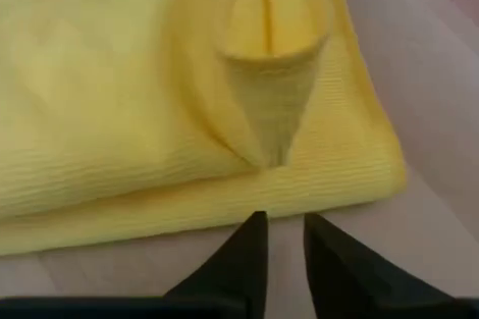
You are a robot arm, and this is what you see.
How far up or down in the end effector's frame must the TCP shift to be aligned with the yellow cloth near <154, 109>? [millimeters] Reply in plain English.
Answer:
In the gripper's own frame, the vertical correction needed to align with the yellow cloth near <154, 109> is 34 millimeters up.
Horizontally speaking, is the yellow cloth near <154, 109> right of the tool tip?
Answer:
no
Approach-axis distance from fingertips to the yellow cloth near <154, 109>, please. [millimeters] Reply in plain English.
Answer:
The forward distance from the fingertips along the approach axis to the yellow cloth near <154, 109> is 22 millimeters.
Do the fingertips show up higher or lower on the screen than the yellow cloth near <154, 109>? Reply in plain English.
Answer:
The fingertips are lower in the picture.
